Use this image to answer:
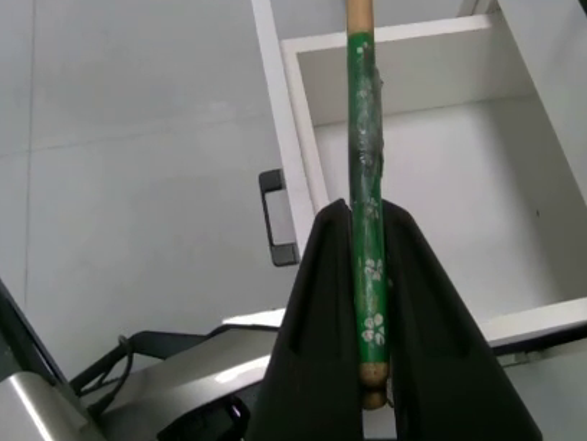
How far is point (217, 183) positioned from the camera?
37.54 inches

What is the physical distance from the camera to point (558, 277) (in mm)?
482

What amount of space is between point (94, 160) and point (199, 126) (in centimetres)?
23.6

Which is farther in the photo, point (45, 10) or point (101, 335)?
point (45, 10)

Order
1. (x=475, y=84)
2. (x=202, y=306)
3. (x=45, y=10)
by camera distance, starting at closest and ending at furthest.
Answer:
(x=475, y=84) < (x=202, y=306) < (x=45, y=10)

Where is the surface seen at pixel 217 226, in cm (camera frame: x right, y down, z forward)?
(-14.6, 1.4, 92.8)

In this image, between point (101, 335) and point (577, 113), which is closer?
point (577, 113)

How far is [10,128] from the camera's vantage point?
1.082 m

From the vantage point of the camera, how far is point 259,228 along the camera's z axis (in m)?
0.918

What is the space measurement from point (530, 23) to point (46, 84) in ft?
3.440

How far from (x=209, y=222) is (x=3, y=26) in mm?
749

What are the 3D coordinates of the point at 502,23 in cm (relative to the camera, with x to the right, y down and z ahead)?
(22.2, -20.8, 47.7)

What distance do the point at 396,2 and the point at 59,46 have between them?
0.805 metres

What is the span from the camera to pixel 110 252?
954mm

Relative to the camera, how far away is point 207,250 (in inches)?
36.17

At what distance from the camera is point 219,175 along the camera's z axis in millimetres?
959

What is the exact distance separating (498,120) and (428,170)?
0.109 m

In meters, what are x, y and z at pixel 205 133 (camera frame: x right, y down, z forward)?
(-0.182, -0.180, 0.991)

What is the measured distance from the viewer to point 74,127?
105.5 cm

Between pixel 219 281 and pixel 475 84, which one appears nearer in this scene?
pixel 475 84

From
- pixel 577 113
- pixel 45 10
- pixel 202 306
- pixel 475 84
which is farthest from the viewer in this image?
pixel 45 10

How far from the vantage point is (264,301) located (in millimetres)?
870

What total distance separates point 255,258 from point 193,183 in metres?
0.207
